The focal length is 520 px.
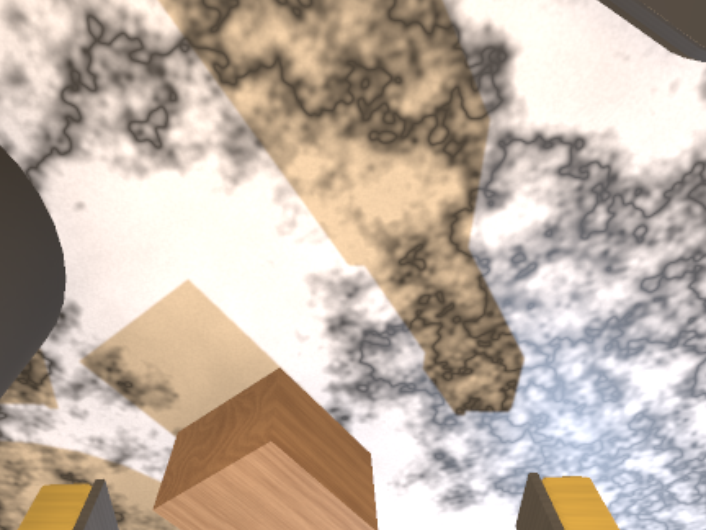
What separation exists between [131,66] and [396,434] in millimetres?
111

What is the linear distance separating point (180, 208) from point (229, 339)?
3.6 cm

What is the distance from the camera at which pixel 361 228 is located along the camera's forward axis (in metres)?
0.115

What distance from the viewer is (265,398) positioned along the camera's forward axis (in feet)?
0.412

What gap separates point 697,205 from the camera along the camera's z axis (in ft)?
0.381

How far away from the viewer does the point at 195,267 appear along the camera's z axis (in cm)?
11.7

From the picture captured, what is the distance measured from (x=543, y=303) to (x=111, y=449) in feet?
0.402

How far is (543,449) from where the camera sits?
0.150 metres

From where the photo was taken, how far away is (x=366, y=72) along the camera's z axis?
0.326ft

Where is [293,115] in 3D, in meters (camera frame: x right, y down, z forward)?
(-0.012, -0.029, 0.102)

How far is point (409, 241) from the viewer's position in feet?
0.384

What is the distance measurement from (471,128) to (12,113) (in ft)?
0.298

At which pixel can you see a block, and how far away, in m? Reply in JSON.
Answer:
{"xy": [270, 481], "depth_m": 0.117}

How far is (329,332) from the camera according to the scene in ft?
0.420

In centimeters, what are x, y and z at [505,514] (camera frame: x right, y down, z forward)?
(4.6, 7.7, 16.4)
